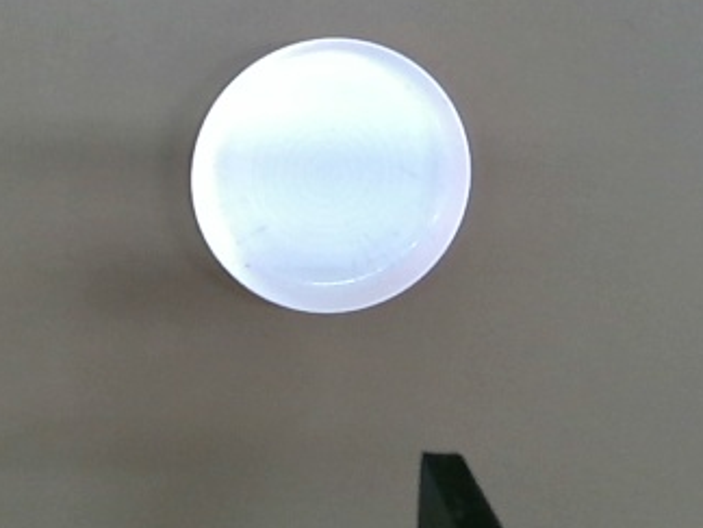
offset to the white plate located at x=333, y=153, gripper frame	right 80 mm / up 22 mm / forward 404 mm
